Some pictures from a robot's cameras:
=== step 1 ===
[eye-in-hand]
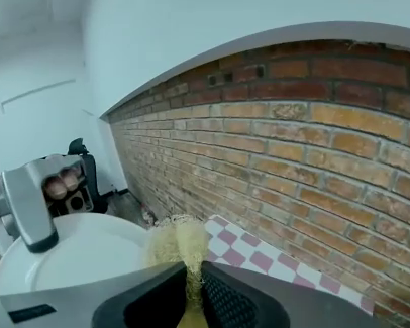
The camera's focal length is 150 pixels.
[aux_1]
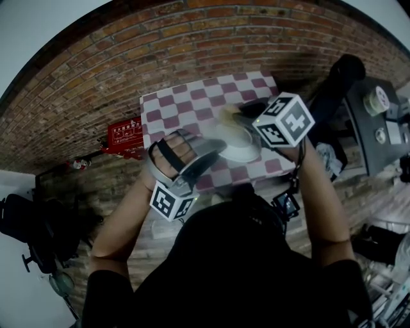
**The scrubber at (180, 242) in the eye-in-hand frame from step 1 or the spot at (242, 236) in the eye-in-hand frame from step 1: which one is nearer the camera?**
scrubber at (180, 242) in the eye-in-hand frame from step 1

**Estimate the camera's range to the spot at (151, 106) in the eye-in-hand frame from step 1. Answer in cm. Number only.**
99.3

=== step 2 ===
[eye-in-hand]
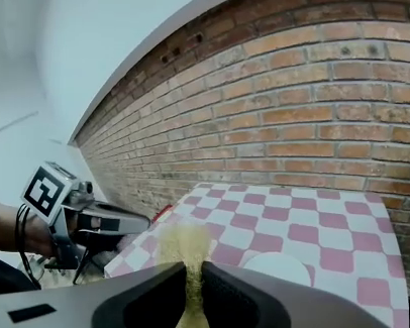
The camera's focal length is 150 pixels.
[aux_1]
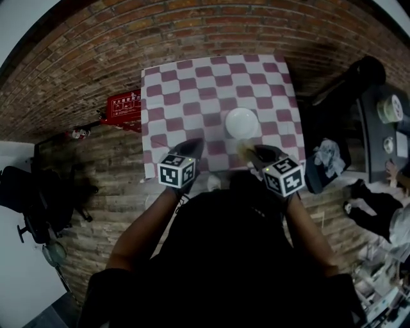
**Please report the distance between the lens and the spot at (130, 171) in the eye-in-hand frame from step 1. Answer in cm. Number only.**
208.1

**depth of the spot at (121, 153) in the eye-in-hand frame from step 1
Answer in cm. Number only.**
215.3

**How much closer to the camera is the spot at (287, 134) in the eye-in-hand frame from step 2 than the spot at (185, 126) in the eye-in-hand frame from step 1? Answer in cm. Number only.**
28.3

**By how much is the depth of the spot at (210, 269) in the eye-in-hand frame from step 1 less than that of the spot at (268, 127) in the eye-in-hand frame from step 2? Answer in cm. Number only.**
45.3

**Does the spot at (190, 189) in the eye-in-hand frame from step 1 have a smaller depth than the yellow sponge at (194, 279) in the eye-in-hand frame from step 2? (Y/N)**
N

